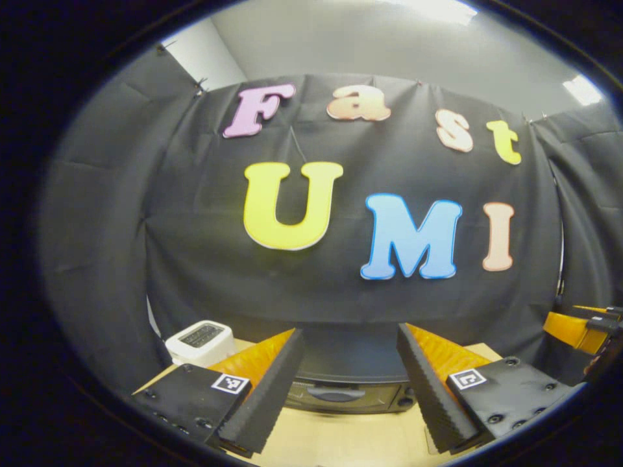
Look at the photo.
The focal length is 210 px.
i need the depth for point (333,120)
Answer:
70.8 centimeters
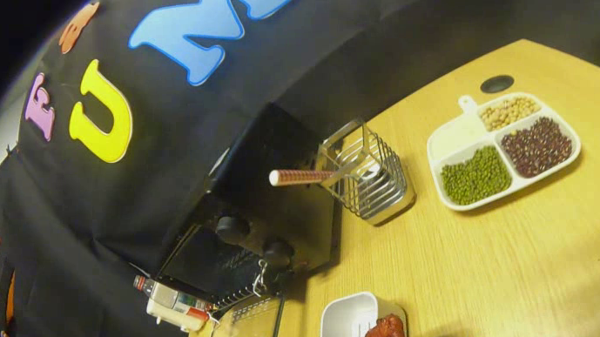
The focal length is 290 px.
i need the depth for the oven at (262,209)
Answer:
31.5 centimeters
